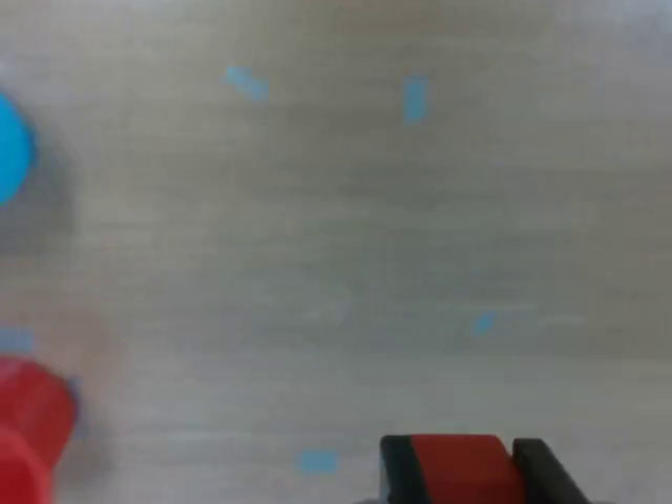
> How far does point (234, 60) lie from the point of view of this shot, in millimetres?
345 mm
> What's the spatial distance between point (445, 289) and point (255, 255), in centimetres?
12.0 cm
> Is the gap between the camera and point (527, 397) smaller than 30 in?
Yes
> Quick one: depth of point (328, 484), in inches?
18.0 in
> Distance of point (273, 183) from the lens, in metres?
0.371 m
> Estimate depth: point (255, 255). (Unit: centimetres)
38.8 cm
